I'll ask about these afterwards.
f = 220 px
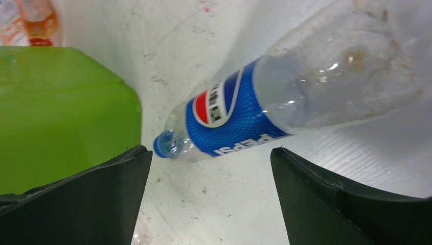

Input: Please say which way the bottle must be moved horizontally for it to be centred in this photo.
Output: Left.
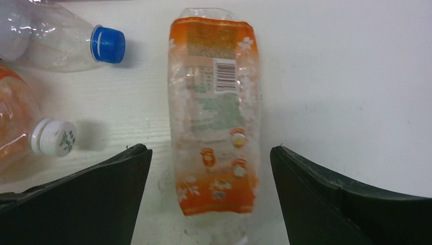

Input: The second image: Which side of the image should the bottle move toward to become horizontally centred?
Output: Right.
